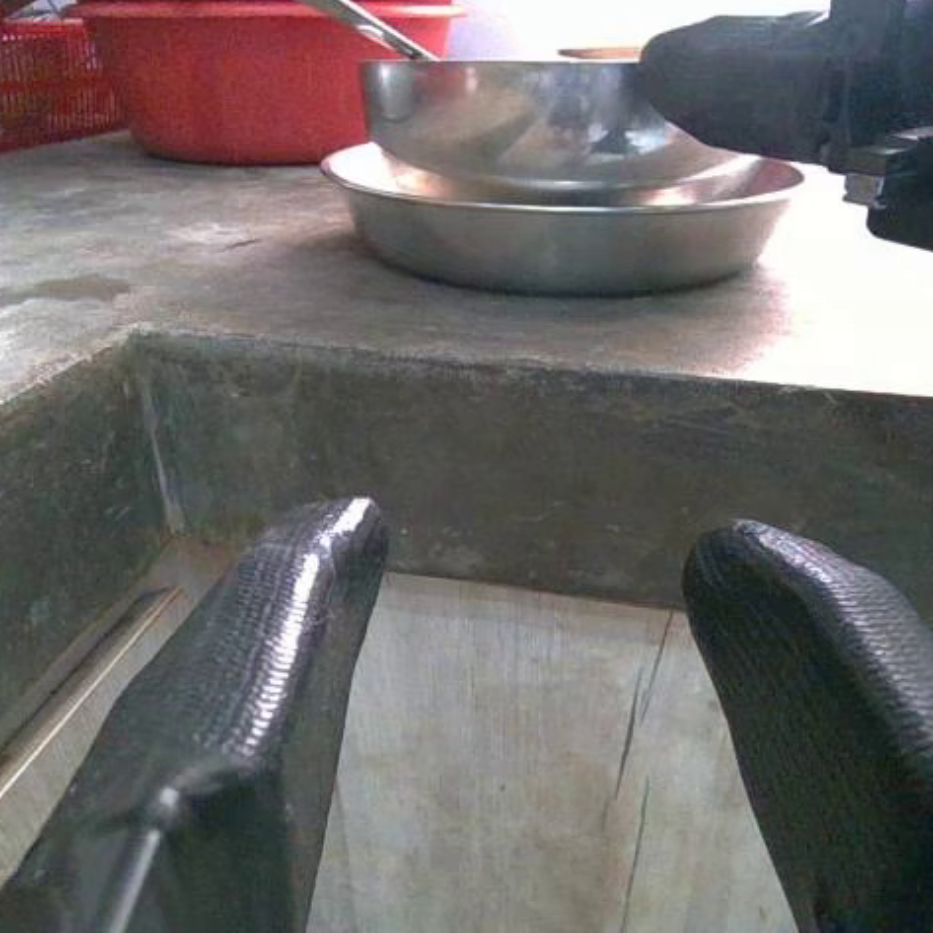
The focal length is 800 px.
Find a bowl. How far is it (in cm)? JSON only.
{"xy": [547, 125], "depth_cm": 23.5}
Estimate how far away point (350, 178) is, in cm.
29.4
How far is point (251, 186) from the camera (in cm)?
44.3
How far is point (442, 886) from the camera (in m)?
0.37
